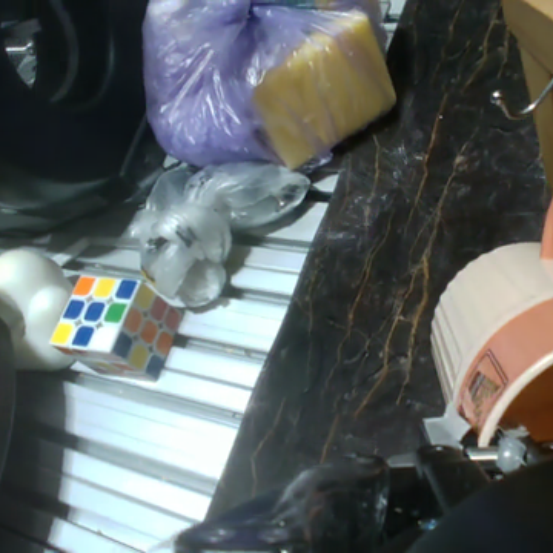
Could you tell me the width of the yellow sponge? 0.101 meters.
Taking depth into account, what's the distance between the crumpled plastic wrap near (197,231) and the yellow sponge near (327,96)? 0.133 meters.
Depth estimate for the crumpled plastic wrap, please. 0.486 meters.
